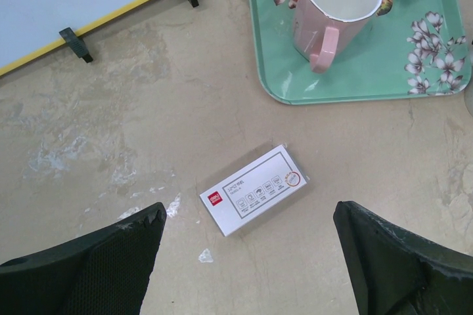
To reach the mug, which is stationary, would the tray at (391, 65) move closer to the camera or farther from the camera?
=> closer
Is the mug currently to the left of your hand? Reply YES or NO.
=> NO
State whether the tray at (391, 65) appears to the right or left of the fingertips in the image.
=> right
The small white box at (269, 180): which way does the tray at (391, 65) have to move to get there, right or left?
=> left
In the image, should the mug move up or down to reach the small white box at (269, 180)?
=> down
